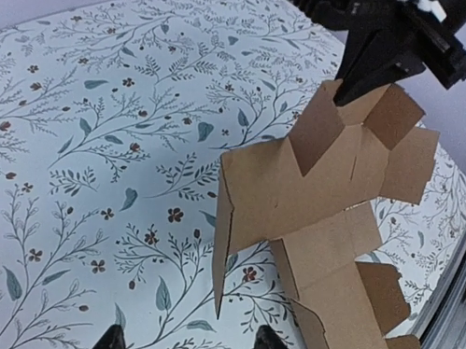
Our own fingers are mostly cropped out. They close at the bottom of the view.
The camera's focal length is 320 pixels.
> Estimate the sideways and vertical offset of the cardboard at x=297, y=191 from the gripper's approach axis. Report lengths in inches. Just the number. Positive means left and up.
(-3.8, -1.6)
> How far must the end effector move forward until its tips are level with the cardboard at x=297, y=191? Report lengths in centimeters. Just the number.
18.3
